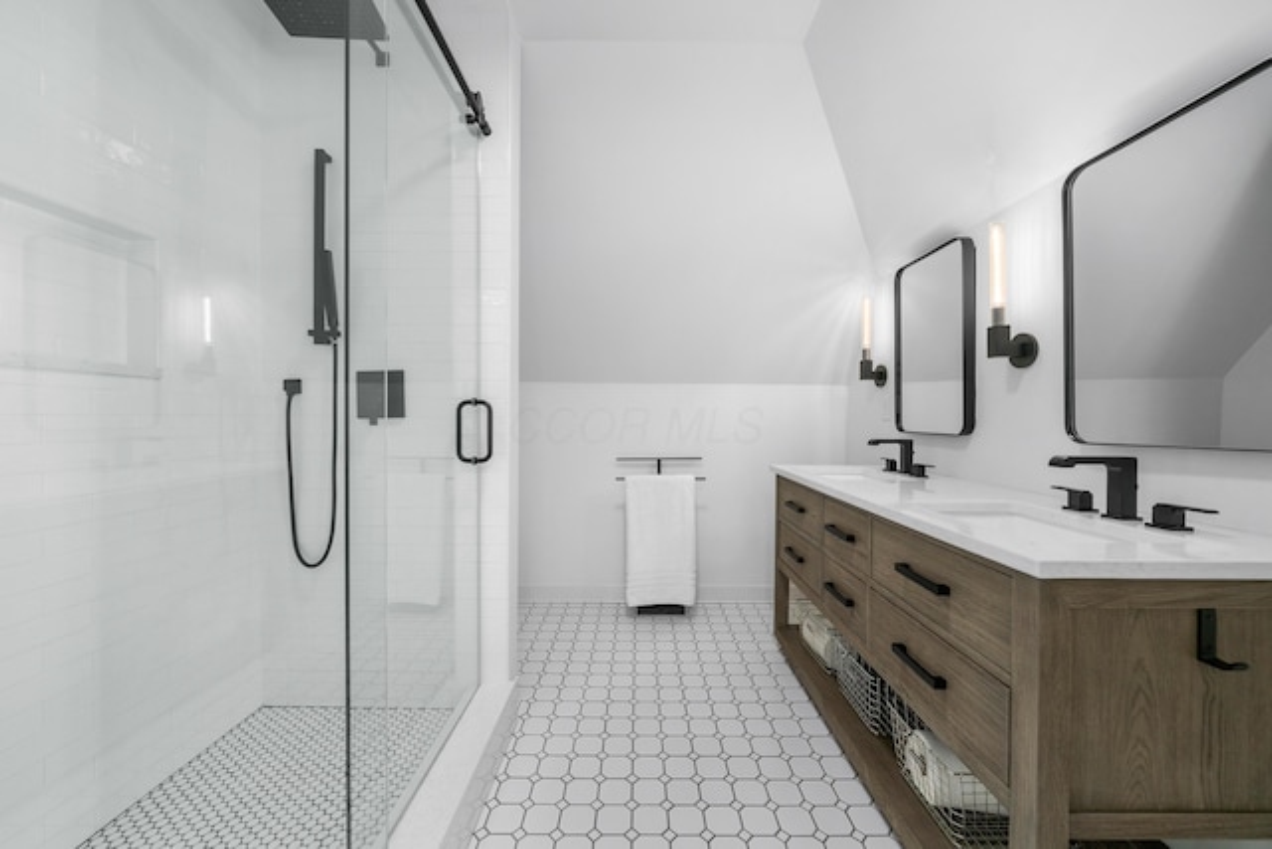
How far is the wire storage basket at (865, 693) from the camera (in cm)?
194.7
